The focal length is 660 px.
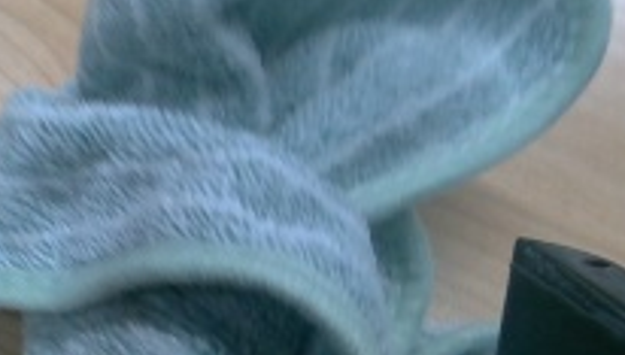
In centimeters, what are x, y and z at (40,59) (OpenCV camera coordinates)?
(-8.2, -3.6, 19.2)

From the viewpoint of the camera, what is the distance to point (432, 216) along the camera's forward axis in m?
0.189

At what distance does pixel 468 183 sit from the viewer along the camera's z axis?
19.7 centimetres

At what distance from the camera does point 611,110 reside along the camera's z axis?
0.220 metres

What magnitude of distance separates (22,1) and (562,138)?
6.69 inches

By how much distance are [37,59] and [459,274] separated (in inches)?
5.35

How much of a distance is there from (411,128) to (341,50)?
25 mm

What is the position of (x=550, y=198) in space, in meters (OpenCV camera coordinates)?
(0.065, 0.007, 0.200)

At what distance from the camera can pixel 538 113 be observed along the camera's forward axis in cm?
15.5

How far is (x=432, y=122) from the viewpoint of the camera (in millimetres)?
155

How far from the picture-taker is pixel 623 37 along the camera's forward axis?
0.236 metres

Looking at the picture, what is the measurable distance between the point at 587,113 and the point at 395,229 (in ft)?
0.269

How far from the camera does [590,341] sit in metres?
0.082

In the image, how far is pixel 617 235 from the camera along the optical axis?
0.198m

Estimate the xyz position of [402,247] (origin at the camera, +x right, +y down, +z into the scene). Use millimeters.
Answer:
(21, 18, 171)

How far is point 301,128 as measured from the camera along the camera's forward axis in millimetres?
154
